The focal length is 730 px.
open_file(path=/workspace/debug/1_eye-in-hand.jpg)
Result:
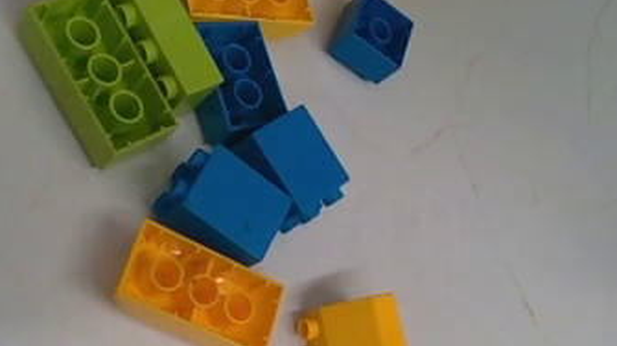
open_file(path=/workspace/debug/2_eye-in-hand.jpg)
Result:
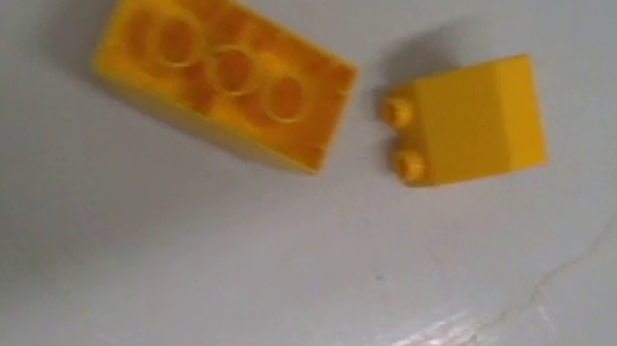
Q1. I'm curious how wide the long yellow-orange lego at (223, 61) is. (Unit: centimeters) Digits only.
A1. 3.2

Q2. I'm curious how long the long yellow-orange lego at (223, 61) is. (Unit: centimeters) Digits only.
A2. 6.3

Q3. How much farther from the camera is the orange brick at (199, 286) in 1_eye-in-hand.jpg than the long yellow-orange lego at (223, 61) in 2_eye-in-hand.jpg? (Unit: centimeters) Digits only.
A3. 9.3

